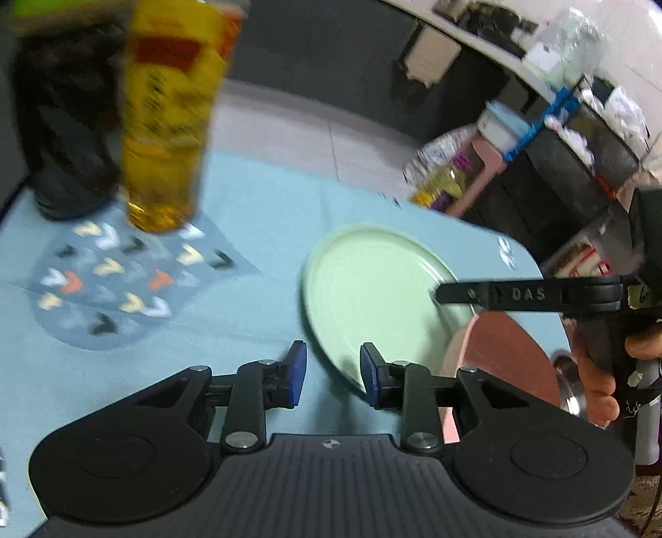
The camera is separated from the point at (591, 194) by 65.5 centimetres.
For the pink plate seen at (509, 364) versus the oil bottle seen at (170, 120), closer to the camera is the oil bottle.
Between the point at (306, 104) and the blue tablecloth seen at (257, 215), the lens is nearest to the blue tablecloth seen at (257, 215).
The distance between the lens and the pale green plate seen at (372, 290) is 21.9 centimetres.
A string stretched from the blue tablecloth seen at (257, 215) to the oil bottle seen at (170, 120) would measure 10.8 centimetres.
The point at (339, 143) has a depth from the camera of 138.2 centimetres.
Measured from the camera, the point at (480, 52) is 97.9 centimetres away.
